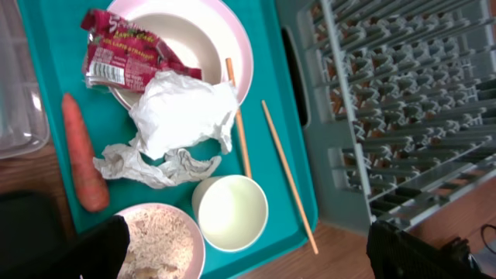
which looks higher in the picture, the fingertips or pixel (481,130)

pixel (481,130)

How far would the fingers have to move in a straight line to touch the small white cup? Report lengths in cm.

20.1 cm

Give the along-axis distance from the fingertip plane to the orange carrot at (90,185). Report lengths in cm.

14.0 cm

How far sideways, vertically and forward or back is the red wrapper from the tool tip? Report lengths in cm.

12.4 cm left, 3.9 cm up and 19.9 cm forward

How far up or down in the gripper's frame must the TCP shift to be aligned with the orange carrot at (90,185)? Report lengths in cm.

8.4 cm down

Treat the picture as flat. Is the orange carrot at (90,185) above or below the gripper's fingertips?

above

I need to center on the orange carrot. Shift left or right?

left

